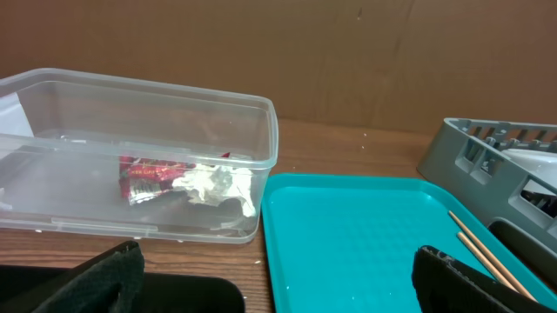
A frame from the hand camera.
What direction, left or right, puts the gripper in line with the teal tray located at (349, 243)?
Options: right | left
right
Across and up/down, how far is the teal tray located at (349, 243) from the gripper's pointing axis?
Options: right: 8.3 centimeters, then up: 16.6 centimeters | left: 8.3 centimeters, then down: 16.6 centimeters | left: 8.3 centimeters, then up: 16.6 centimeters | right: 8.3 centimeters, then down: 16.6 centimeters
right: 8.3 centimeters, then down: 16.6 centimeters
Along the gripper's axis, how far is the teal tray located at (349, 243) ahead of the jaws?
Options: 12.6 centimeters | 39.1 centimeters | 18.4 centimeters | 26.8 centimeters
18.4 centimeters
